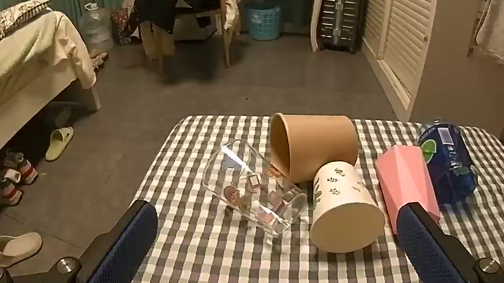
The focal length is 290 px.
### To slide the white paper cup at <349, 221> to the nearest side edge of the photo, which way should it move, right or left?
right

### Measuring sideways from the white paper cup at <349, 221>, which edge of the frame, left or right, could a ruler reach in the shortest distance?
right

